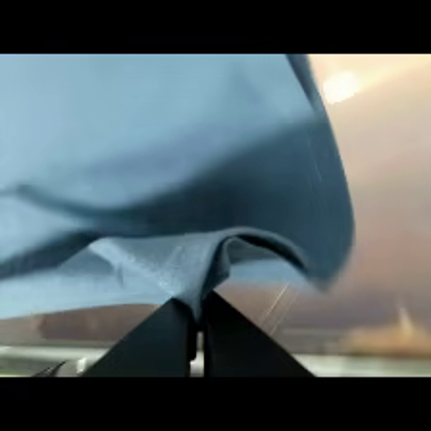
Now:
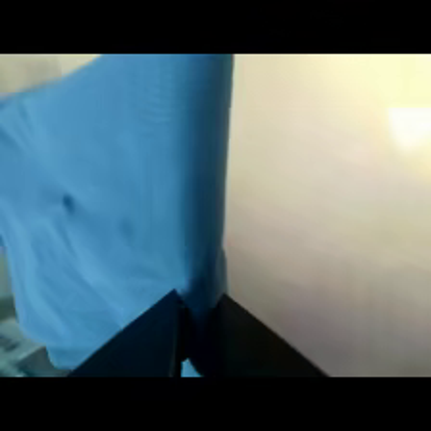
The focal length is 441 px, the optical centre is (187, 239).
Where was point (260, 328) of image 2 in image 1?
on the gripper
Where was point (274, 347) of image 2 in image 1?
on the gripper
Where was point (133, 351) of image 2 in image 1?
on the gripper
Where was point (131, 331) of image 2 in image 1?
on the gripper
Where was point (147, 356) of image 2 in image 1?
on the gripper
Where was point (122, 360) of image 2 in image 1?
on the gripper
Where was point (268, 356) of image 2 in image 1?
on the gripper
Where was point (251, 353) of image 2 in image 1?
on the gripper
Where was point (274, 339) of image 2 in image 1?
on the gripper
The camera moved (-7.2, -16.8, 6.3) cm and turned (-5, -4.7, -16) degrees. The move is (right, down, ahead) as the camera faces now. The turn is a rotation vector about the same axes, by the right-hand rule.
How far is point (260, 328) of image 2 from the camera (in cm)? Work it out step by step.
Match in image 1: it moves with the camera, so can't triangulate
Estimated depth ≈ 12.4 cm
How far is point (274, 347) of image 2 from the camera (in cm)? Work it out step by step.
Match in image 1: it moves with the camera, so can't triangulate
Estimated depth ≈ 11.4 cm
